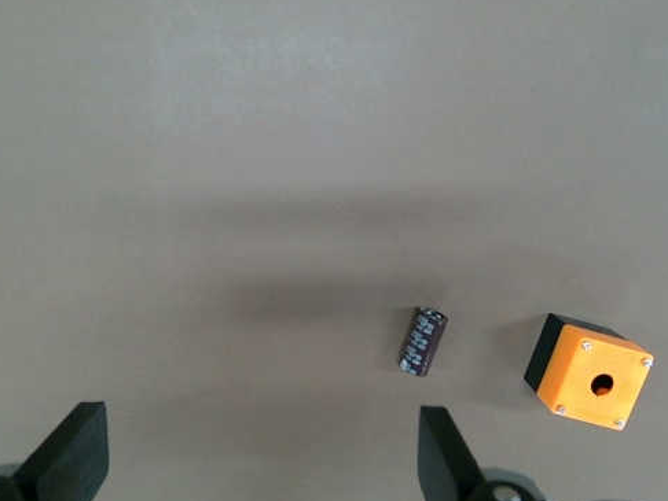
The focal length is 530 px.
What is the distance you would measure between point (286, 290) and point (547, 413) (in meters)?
0.303

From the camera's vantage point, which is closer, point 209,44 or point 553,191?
point 209,44

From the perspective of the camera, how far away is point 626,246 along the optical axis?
533 millimetres

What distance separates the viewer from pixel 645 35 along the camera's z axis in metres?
0.486

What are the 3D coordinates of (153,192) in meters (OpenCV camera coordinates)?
(-0.170, -0.054, 0.489)

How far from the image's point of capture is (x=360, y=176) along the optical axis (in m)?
0.498

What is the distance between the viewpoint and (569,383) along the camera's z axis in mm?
497

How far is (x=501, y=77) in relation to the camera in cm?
48.5

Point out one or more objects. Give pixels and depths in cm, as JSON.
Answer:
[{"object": "orange cube", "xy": [594, 369], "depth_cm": 49.6}, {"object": "dark little cylinder", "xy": [419, 341], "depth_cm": 51.6}]

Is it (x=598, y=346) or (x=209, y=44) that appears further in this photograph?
(x=598, y=346)

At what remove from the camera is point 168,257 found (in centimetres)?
50.4

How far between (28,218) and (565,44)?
1.719ft

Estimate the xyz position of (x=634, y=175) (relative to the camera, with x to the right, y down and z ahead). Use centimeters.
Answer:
(28.5, -7.2, 51.6)

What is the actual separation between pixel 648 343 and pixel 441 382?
0.213 meters

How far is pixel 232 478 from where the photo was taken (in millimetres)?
567

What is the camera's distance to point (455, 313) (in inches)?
21.19

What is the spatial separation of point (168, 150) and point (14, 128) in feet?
0.469

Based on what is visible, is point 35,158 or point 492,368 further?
point 492,368
